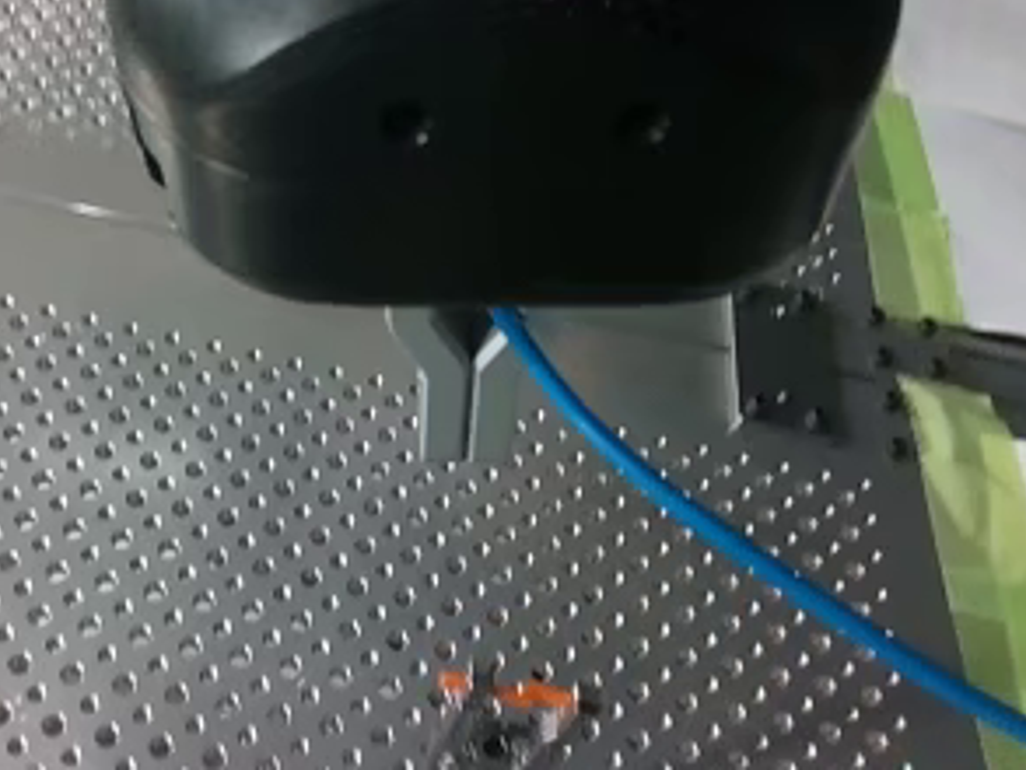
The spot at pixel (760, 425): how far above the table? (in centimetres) 0.0
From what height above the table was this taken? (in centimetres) 40.1
